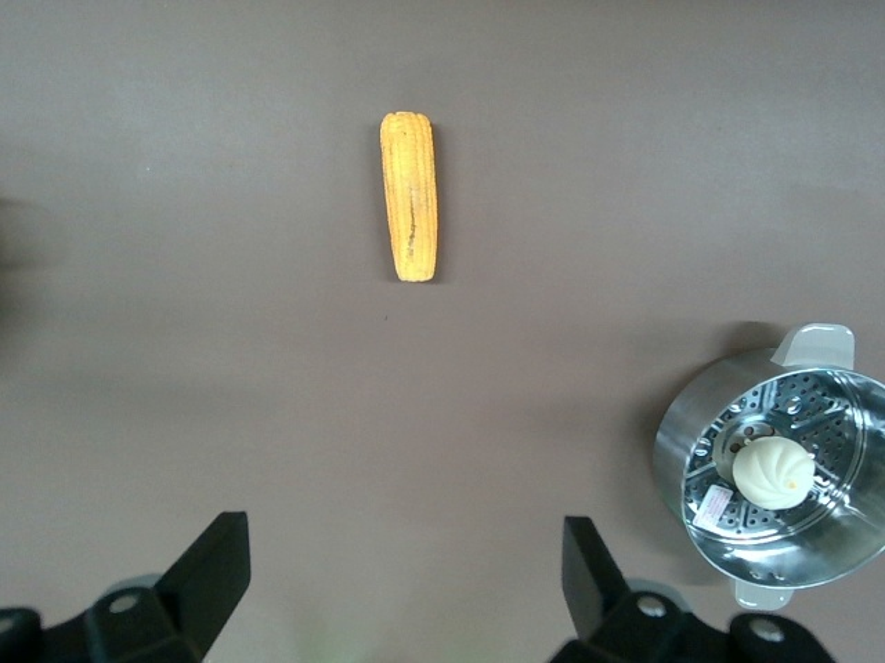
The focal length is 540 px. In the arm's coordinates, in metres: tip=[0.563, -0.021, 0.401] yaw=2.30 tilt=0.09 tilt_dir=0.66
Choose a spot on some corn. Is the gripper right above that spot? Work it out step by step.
Corn: pixel (410, 196)
Going straight down, the gripper lands at: (433, 313)
Error right in the picture ≈ -0.019 m
Error up in the picture ≈ 0.116 m
Picture right, in the arm's axes = (cos(yaw), sin(yaw)) = (cos(2.30), sin(2.30)) = (-0.666, 0.746)
Picture up, in the arm's axes = (-sin(yaw), cos(yaw)) = (-0.746, -0.666)
Move = error right × picture right + error up × picture up = -0.019 × (-0.666, 0.746) + 0.116 × (-0.746, -0.666) = (-0.074, -0.091) m
New position = tip + move = (0.563, -0.021) + (-0.074, -0.091) = (0.489, -0.112) m
Length of the move = √((-0.074)² + (-0.091)²) = 0.117 m
Lined up (within 0.02 m)? 0.117 ≥ 0.02, so no
